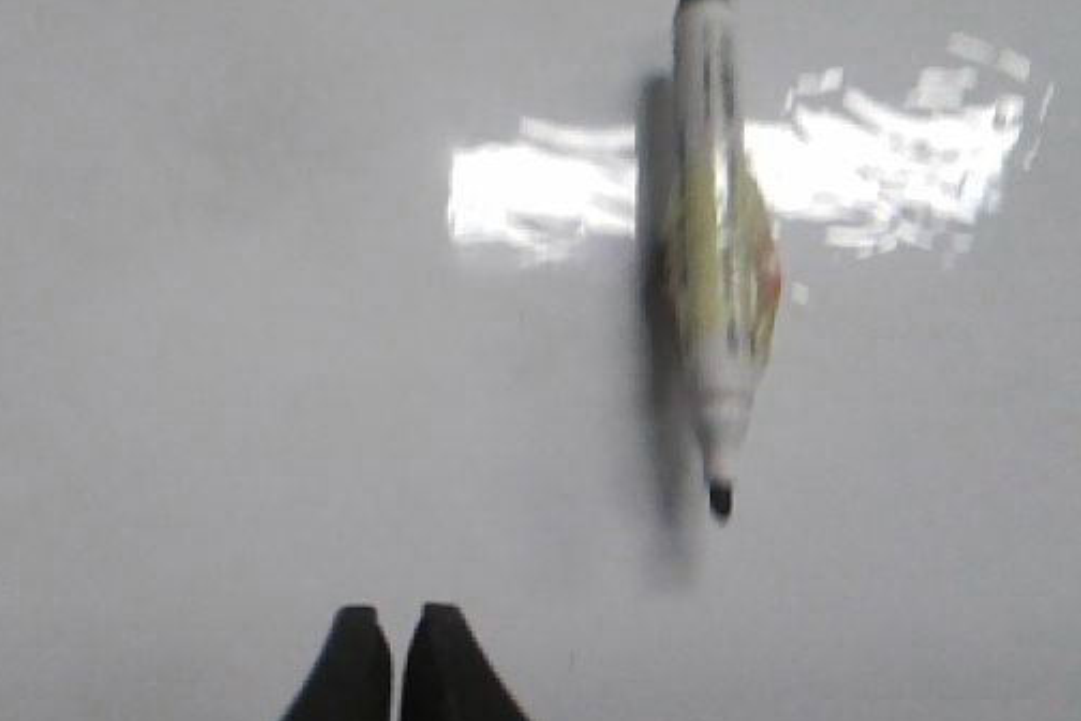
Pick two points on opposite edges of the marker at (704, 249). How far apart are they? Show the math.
Physical size: about 2.8 cm
Edges: (667, 256), (773, 237)
Apparent size = sqrt((773 - 667)^2 + (256 - 237)^2) = 108 px
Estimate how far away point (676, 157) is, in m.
0.261
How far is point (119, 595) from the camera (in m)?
0.248
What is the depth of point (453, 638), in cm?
10.3
